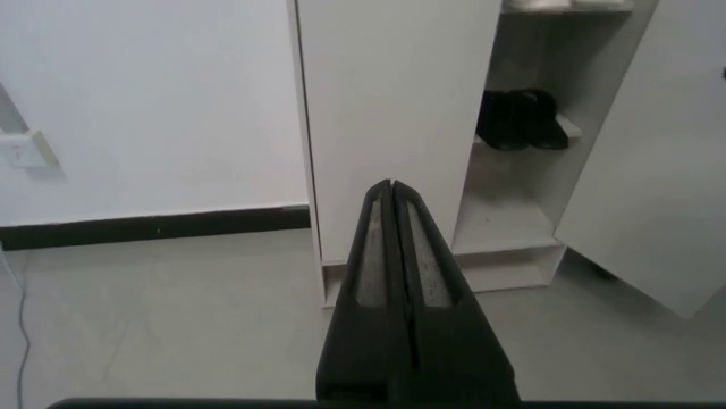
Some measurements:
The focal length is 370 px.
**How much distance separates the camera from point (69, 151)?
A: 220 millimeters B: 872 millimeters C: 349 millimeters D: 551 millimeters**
B: 872 millimeters

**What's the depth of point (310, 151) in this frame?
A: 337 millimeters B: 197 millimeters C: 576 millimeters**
C: 576 millimeters

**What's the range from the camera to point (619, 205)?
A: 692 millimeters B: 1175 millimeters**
A: 692 millimeters

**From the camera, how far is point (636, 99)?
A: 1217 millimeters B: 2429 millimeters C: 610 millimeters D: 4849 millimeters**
C: 610 millimeters

